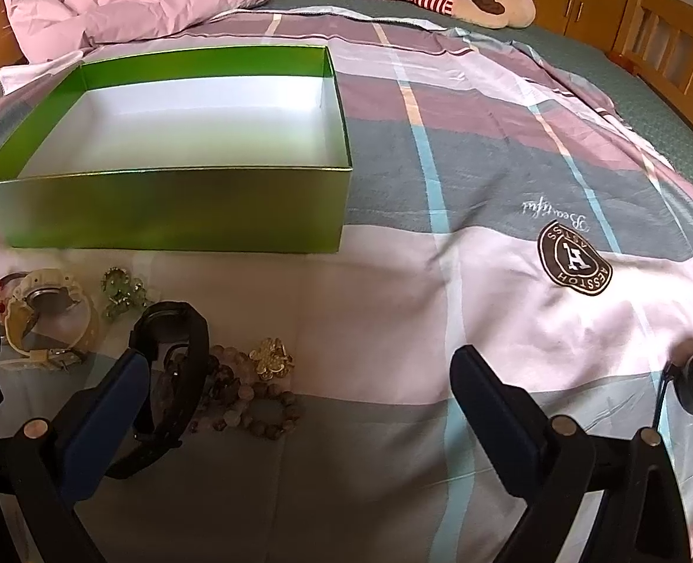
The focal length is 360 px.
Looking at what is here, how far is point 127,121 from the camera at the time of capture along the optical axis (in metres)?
0.310

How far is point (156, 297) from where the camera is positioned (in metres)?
0.203

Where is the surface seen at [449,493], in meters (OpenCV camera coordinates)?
(0.058, 0.113, 0.164)

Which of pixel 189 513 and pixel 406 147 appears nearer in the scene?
pixel 189 513

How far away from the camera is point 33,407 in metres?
0.147

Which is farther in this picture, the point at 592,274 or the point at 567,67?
the point at 567,67

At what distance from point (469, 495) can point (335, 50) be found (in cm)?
56.0

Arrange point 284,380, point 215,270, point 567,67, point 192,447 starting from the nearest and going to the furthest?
point 192,447, point 284,380, point 215,270, point 567,67

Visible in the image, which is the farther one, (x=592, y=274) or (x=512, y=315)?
(x=592, y=274)

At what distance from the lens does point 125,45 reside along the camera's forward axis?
0.432 m

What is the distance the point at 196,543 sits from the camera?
0.132 meters

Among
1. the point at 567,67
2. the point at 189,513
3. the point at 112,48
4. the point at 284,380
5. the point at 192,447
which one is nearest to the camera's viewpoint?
the point at 189,513

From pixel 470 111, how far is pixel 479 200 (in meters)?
0.175

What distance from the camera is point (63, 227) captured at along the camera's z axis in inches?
7.65

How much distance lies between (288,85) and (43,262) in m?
0.282

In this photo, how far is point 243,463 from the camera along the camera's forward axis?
162 millimetres

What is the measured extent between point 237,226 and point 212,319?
5.8cm

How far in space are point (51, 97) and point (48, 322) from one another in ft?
0.720

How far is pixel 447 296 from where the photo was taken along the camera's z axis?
9.24 inches

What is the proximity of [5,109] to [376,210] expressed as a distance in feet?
1.619

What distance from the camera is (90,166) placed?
267 millimetres

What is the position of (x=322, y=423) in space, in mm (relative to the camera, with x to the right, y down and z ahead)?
(-11, 75, 180)

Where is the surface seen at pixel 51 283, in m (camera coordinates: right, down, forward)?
(-0.172, 0.005, 0.162)
